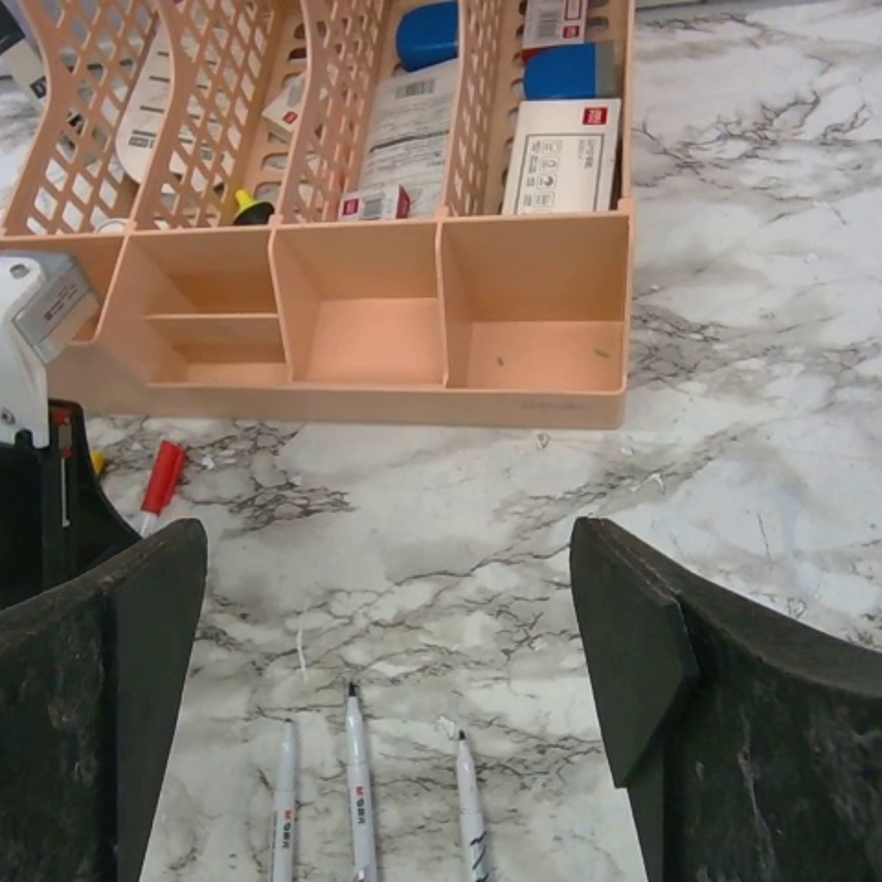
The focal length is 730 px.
How should the gripper move sideways to line up with the pen at (357, 745): to the left or to the right? Answer in JSON.
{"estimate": "left"}
Relative to the pen at (357, 745), where is the blue cap at (427, 32) along the camera's left/right, up/down and forward/back axes? I need it in inches. Use signs: + is right and down and forward. Answer in JSON.
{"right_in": 1.3, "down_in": -15.6, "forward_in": 5.0}
